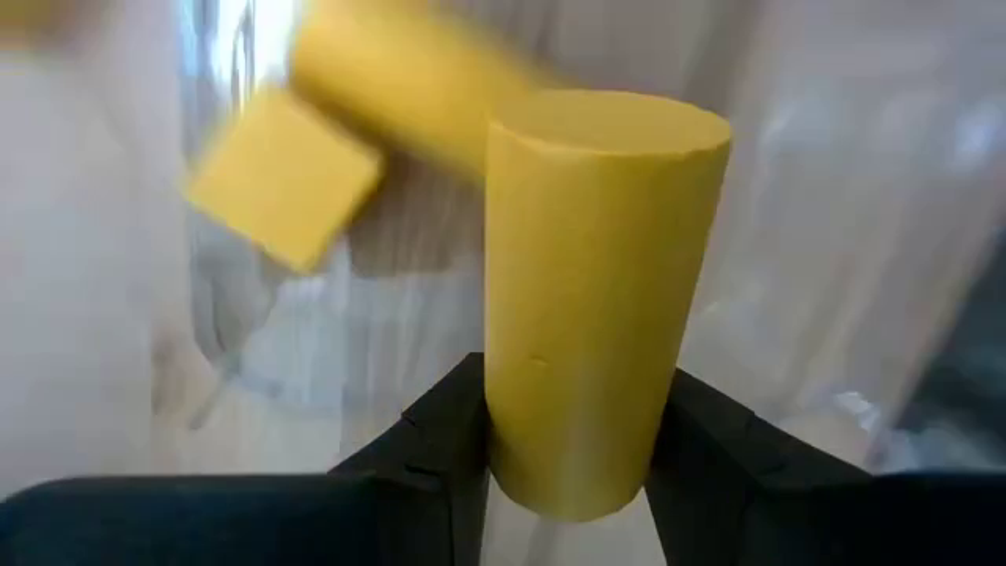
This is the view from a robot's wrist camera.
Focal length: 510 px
In a mirror-image copy of this photo, is the yellow block at pixel (288, 173) to the left or right of the yellow cylinder at pixel (605, 159)?
right

If the only one of the yellow block at pixel (288, 173) and the yellow cylinder at pixel (605, 159) left unmoved is the one nearest the lens, is the yellow cylinder at pixel (605, 159) left unmoved?
yes

Was the camera aimed too far left to have the yellow block at pixel (288, 173) centred?
no

